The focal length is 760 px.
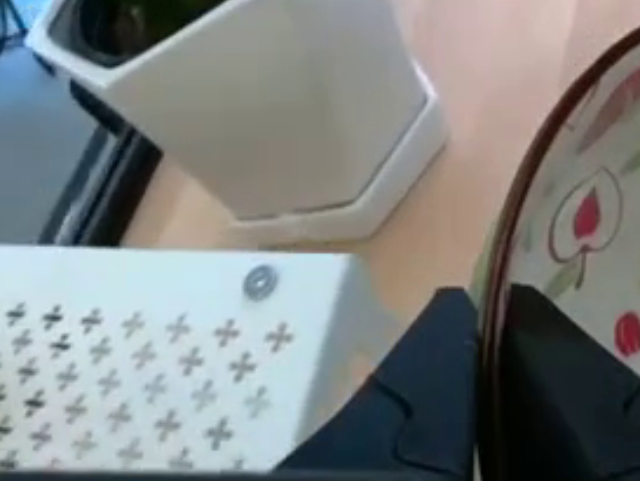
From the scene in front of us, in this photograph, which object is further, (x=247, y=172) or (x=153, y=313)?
(x=247, y=172)

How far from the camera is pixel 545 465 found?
0.075m

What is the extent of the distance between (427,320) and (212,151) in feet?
0.790

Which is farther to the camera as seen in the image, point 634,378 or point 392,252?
point 392,252

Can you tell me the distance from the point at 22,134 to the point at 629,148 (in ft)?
8.614

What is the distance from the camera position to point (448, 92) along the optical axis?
1.304 feet

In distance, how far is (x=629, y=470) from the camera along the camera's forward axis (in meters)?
0.058

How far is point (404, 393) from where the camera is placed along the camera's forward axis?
7.3 cm

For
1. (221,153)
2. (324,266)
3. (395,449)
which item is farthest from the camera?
(221,153)

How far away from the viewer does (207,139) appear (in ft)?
1.037

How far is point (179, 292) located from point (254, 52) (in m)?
0.108

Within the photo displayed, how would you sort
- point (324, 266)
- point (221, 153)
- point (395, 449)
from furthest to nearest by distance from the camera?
point (221, 153) > point (324, 266) > point (395, 449)

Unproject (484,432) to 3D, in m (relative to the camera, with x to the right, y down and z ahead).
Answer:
(0.020, 0.023, 0.091)

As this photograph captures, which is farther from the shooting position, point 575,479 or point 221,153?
point 221,153

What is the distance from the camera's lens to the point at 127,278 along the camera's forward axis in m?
0.226

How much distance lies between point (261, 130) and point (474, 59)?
5.77 inches

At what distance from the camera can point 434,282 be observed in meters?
0.341

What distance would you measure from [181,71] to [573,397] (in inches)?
9.30

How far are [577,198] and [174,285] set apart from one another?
4.85 inches

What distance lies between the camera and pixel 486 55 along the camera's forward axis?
398 millimetres

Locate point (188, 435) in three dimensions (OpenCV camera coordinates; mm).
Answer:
(-30, 46, 187)

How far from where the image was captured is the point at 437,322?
92 millimetres

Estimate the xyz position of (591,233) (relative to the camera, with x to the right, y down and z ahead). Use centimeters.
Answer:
(4.9, -0.1, 13.1)
